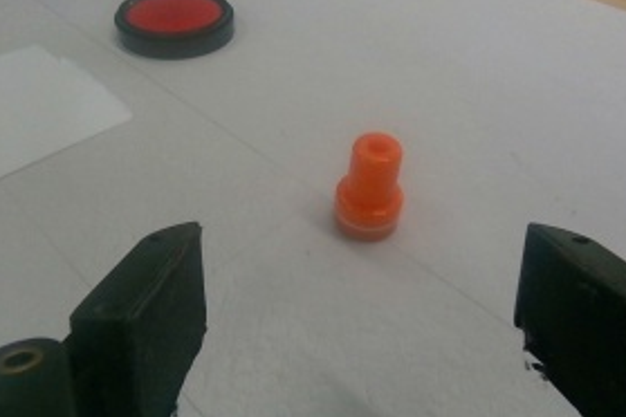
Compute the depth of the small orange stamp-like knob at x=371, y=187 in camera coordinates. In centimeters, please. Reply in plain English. From where the picture was taken, the small orange stamp-like knob at x=371, y=187 is about 17.3 cm away.
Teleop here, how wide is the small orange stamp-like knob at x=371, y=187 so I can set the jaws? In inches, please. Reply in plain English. The physical width of the small orange stamp-like knob at x=371, y=187 comes out to 0.9 in.
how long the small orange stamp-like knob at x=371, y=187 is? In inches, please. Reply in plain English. Along its longest axis, the small orange stamp-like knob at x=371, y=187 measures 1.6 in.
